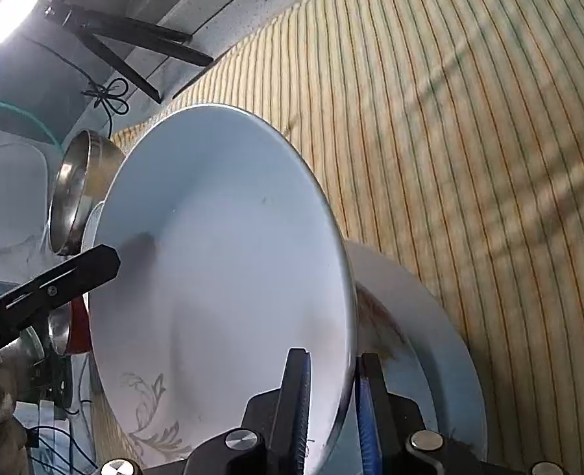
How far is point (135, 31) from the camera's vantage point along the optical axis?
388 mm

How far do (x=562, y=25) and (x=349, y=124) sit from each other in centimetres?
14.2

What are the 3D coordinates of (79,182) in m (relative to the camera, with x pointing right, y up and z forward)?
(-0.269, 0.071, 0.451)

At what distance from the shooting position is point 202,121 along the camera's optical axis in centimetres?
16.5

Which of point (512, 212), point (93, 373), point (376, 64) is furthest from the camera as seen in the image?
point (93, 373)

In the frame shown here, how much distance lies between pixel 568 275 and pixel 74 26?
1.626 feet

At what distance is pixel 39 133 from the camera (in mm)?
670

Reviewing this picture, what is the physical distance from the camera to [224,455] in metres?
0.070

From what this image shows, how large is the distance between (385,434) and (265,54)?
0.312 metres

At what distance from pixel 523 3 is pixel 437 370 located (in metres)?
0.202

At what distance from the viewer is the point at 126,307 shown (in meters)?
0.218

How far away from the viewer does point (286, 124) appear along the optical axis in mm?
276

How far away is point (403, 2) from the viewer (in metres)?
0.226

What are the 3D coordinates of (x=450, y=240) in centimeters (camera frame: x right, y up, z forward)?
(7.8, -0.1, 18.6)

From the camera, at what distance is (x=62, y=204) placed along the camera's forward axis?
452mm

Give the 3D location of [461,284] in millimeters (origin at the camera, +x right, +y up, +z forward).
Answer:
(81, -22, 178)

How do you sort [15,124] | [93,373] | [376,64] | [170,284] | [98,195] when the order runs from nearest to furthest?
[170,284] < [376,64] < [98,195] < [93,373] < [15,124]

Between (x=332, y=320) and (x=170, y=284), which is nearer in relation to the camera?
(x=332, y=320)

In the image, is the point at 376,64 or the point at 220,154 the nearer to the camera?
the point at 220,154

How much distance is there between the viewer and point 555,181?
0.153m

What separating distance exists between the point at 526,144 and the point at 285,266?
0.127 metres

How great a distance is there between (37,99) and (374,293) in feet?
2.275
